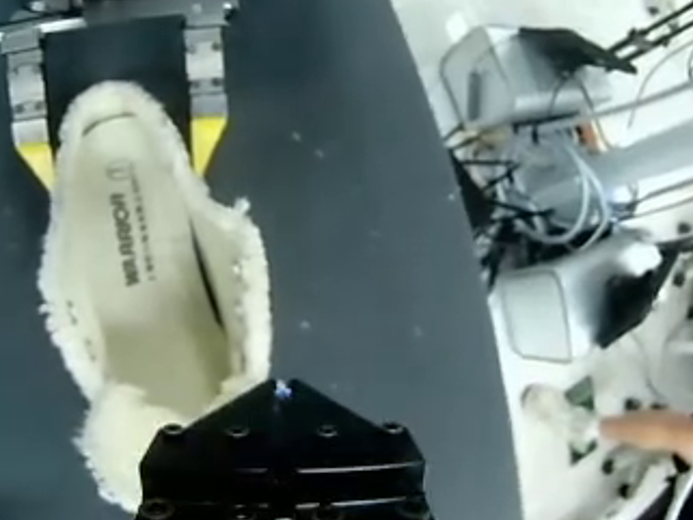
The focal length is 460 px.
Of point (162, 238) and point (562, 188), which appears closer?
point (162, 238)

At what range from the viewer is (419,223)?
0.319 m

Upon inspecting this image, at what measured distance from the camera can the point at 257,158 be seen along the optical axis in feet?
0.915

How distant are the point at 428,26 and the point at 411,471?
4.708ft

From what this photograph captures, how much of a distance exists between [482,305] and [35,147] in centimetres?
31.7

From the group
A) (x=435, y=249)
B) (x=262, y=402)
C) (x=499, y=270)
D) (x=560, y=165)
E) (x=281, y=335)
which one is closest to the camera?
(x=262, y=402)

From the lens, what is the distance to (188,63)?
222 millimetres

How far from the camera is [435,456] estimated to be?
0.311 meters

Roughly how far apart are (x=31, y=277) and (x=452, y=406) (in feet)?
0.967

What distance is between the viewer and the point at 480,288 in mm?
335

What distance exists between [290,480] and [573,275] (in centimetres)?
100.4

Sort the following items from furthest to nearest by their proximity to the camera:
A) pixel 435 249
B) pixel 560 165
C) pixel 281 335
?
pixel 560 165
pixel 435 249
pixel 281 335

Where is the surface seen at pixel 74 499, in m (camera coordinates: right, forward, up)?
(-0.160, 0.218, -0.154)

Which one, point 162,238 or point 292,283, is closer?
point 162,238

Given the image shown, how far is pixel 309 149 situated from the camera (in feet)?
0.960

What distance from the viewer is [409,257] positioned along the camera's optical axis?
0.313 metres

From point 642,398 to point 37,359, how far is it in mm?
1991

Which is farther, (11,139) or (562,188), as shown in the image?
(562,188)

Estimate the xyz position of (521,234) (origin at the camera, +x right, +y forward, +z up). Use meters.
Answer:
(0.425, 1.051, 0.056)

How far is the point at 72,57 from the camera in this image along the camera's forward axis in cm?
23.6

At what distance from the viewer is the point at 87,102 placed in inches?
8.26

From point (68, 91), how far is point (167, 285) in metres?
0.144

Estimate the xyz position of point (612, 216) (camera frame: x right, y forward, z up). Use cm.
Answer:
(63.4, 94.9, 8.7)
